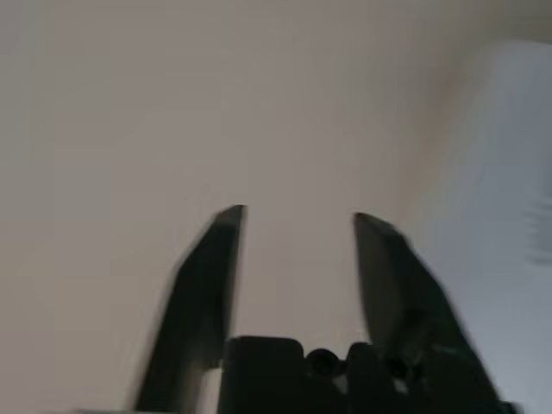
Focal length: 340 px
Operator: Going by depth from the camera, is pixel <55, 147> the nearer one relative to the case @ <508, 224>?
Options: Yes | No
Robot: No
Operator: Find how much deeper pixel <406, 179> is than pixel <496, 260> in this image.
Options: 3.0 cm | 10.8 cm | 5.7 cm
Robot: 3.0 cm
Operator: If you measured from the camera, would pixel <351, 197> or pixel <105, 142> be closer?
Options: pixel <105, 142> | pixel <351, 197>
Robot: pixel <351, 197>
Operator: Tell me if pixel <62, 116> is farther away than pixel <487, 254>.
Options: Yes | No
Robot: Yes
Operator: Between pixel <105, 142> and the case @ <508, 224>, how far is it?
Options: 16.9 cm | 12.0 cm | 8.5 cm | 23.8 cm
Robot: 23.8 cm
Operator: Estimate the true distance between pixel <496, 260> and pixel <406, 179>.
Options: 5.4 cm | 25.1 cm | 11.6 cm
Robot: 5.4 cm
